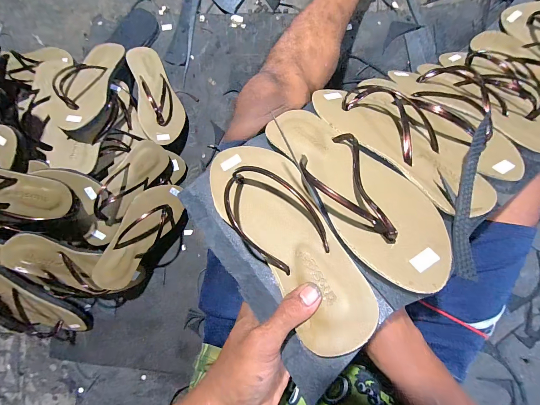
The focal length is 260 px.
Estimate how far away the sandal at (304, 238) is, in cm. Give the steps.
Endpoints: (229, 148), (359, 348)
True size ≈ 24.0 cm
Size in pixels = √((359 - 229)² + (348 - 148)²) = 239 px
Distance from the camera = focal length · true size / size in pixels = 260 · 24.0 / 239 = 26.1 cm
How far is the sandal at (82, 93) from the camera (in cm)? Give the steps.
Endpoints: (103, 44), (76, 140)
True size ≈ 20.0 cm
Size in pixels = √((103 - 76)² + (140 - 44)²) = 100 px
Distance from the camera = focal length · true size / size in pixels = 260 · 20.0 / 100 = 52.0 cm
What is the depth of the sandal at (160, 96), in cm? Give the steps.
Endpoints: (129, 49), (174, 141)
True size ≈ 22.4 cm
Size in pixels = √((174 - 129)² + (141 - 49)²) = 102 px
Distance from the camera = focal length · true size / size in pixels = 260 · 22.4 / 102 = 57.1 cm
